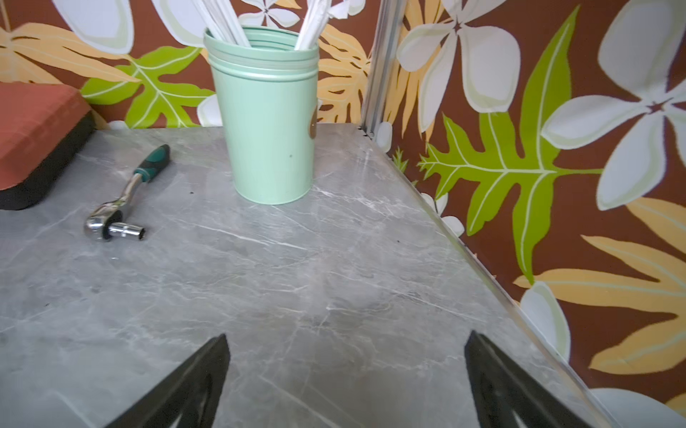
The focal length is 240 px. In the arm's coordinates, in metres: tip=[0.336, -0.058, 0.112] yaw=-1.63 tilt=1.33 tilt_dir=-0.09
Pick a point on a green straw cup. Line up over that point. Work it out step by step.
Green straw cup: pixel (265, 76)
Spot straight below the gripper: (323, 418)
Error right in the image ≈ -0.073 m
Error up in the image ≈ 0.189 m
Image right, in the arm's axes = (cos(yaw), sin(yaw)) = (cos(-1.63), sin(-1.63)) = (-0.059, -0.998)
Image up, in the arm's axes = (-sin(yaw), cos(yaw)) = (0.998, -0.059)
Move = error right × image right + error up × image up = -0.073 × (-0.059, -0.998) + 0.189 × (0.998, -0.059) = (0.193, 0.062) m
New position = tip + move = (0.336, -0.058) + (0.193, 0.062) = (0.529, 0.004) m
Length of the move = √(0.193² + 0.062²) = 0.203 m
Lined up already (within 0.02 m)? 0.203 ≥ 0.02, so no
